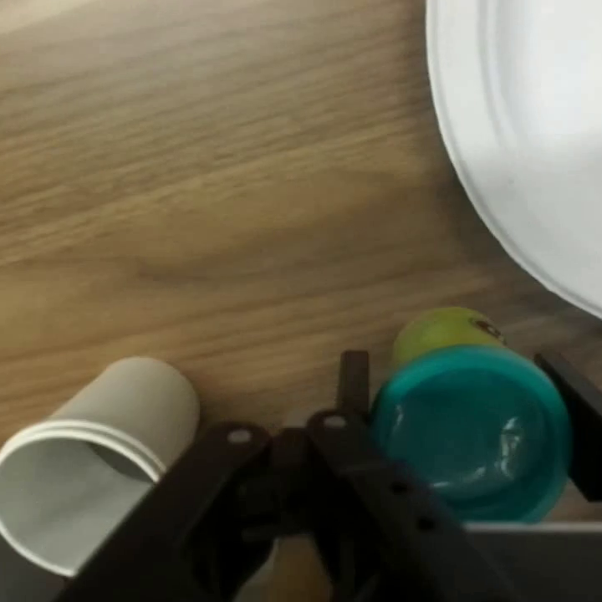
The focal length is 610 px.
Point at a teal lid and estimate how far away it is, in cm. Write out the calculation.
Location: (471, 420)
Endpoints: (408, 365), (559, 495)
Apparent size = sqrt((559 - 408)^2 + (495 - 365)^2) = 199 px
Real size ≈ 4.8 cm
Distance = focal length * real size / apparent size = 610 * 4.8 / 199 = 14.7 cm
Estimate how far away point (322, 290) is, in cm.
23.7
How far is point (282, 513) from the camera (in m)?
0.12
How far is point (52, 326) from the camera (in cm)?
24.9
